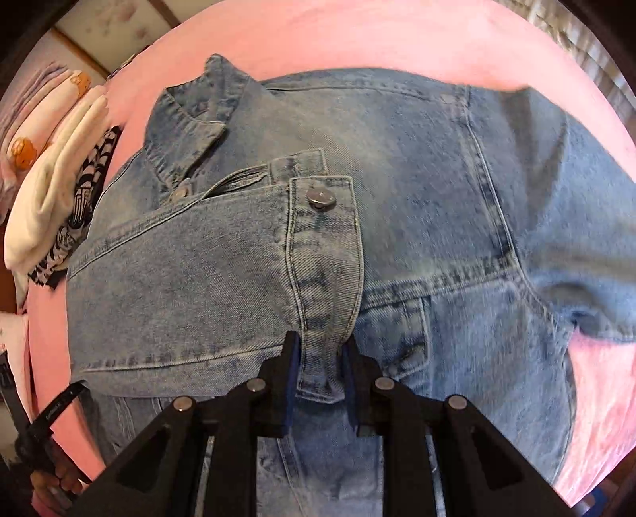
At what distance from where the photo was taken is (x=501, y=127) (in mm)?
106

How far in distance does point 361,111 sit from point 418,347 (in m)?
0.160

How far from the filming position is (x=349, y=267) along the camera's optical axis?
131 millimetres

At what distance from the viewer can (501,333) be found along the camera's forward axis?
0.118 m

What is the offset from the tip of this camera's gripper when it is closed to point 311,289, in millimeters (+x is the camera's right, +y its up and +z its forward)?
(-5, 28, 2)

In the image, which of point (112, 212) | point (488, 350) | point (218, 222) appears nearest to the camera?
point (488, 350)

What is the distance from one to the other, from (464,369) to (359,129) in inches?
6.68

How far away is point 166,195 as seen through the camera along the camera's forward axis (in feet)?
0.555

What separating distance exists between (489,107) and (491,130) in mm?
27

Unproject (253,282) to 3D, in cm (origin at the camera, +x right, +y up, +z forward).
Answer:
(-3.8, -0.5, 13.8)

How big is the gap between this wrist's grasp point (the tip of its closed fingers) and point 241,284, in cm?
5.6

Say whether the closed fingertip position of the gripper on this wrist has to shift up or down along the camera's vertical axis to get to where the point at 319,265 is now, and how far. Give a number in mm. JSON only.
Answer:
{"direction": "up", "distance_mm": 41}

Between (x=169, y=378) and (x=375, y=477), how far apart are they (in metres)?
0.147

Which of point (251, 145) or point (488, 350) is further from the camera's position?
point (251, 145)

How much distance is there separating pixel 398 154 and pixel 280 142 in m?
0.081

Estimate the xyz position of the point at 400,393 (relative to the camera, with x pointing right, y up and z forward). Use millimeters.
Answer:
(28, -41, 72)

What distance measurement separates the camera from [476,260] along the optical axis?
0.129 metres

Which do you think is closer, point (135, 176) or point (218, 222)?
point (218, 222)

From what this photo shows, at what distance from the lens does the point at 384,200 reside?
139mm

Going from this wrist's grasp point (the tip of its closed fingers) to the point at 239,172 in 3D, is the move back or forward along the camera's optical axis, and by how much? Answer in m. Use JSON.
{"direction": "forward", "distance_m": 0.028}

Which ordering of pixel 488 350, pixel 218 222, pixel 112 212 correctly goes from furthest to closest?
pixel 112 212
pixel 218 222
pixel 488 350

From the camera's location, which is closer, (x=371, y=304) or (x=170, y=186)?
(x=371, y=304)

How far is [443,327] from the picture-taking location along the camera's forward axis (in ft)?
0.405

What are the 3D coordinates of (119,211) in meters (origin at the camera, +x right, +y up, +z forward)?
(-0.211, 0.065, 0.187)

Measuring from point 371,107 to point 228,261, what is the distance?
14.5 cm

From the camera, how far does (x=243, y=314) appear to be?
5.34 inches

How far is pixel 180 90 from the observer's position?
0.604 feet
